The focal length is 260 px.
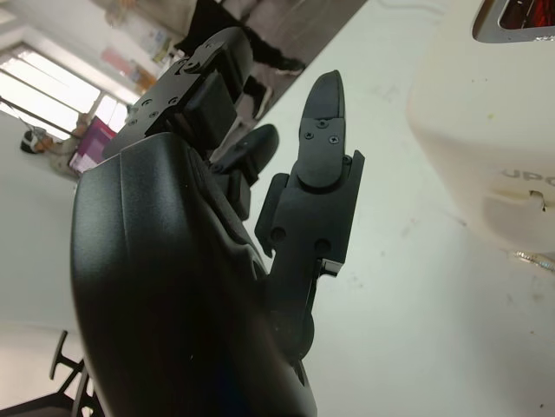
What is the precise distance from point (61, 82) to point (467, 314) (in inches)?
161.58

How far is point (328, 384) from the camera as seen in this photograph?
0.255m

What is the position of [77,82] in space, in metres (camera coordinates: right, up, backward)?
(-2.385, 1.474, -3.149)

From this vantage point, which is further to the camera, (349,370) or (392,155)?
(392,155)

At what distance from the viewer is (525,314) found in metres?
0.176

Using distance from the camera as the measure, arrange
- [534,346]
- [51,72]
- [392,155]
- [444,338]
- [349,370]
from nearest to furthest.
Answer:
[534,346]
[444,338]
[349,370]
[392,155]
[51,72]

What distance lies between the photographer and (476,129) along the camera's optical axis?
98 mm

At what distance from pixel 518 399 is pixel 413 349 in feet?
0.233

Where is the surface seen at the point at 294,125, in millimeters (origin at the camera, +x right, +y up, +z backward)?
(41, 131, -444)

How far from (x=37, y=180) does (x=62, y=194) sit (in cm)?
20.0

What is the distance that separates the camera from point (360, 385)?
235 millimetres

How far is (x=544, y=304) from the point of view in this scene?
17.1 cm

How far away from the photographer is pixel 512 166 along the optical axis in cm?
9.2

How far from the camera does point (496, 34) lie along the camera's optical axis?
0.332 ft

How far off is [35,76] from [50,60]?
387mm

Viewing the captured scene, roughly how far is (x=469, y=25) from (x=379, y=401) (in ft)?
0.893

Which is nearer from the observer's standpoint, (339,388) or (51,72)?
(339,388)

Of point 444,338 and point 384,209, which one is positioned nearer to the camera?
point 444,338

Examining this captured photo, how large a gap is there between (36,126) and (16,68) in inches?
37.42

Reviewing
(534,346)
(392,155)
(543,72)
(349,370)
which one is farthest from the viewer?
(392,155)

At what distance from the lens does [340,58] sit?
437 mm

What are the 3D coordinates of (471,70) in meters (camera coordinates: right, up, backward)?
(0.082, 0.053, -0.104)

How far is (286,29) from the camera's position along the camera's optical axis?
7.007 feet
